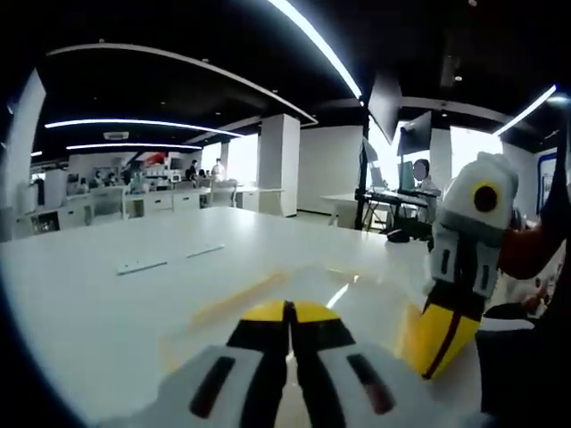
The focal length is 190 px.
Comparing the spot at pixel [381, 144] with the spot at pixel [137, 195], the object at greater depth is the spot at pixel [381, 144].
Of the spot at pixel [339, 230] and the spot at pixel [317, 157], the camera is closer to the spot at pixel [339, 230].
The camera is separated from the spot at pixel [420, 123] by 120 cm.
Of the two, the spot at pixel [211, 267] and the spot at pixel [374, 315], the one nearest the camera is the spot at pixel [374, 315].
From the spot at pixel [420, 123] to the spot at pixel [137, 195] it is 340 cm.
